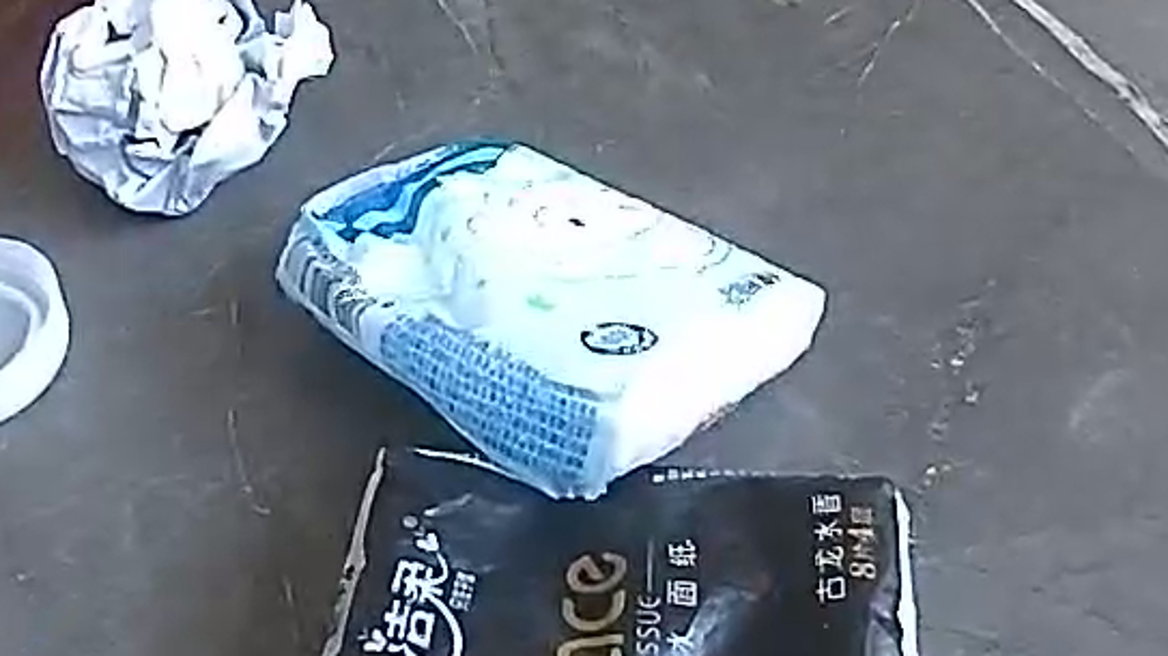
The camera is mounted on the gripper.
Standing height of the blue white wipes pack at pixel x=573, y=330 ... 3.1 centimetres.
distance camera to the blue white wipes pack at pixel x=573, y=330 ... 18.3 centimetres.
